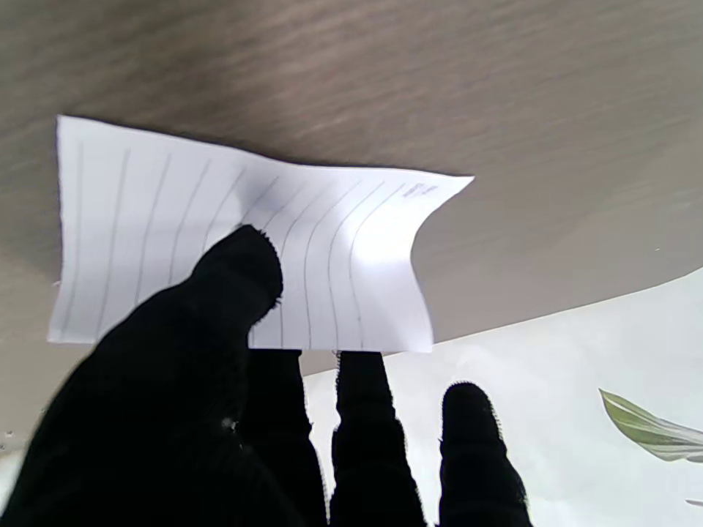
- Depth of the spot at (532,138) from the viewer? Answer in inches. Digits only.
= 4.6
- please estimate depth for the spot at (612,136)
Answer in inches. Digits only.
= 5.1
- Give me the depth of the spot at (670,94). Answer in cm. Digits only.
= 11.8
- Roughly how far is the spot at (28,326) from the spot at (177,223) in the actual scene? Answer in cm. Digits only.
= 8.2
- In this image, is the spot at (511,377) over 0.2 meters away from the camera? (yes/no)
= Yes.
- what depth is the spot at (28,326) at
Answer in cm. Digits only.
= 13.1
